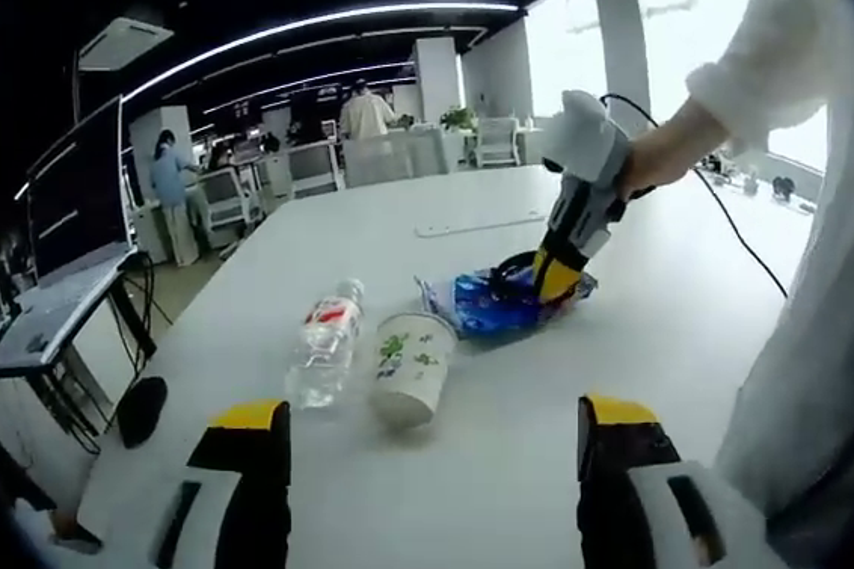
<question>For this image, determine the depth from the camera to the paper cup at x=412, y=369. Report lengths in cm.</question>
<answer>22.5cm</answer>
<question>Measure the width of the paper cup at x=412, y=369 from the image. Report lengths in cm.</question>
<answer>5.7cm</answer>
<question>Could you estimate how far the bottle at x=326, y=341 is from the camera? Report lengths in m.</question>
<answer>0.279m</answer>
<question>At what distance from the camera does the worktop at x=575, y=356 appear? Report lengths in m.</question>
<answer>0.284m</answer>
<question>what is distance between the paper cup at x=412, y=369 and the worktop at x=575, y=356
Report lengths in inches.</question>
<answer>6.6in</answer>
